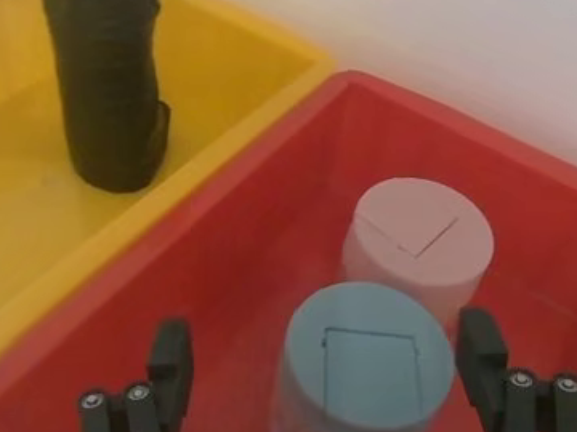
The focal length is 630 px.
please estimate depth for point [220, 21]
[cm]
31.5
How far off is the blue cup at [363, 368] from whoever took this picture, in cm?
17.1
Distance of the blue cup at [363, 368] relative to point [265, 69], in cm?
18.6
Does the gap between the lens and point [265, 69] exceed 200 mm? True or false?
True.
